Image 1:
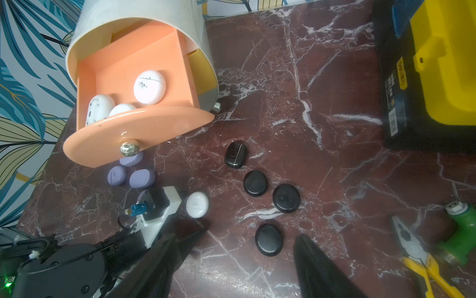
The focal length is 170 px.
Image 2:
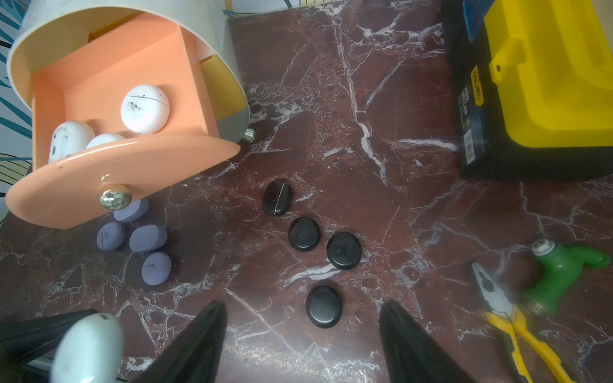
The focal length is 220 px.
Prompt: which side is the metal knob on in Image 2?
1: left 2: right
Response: 1

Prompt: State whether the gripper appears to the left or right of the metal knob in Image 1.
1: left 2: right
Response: 2

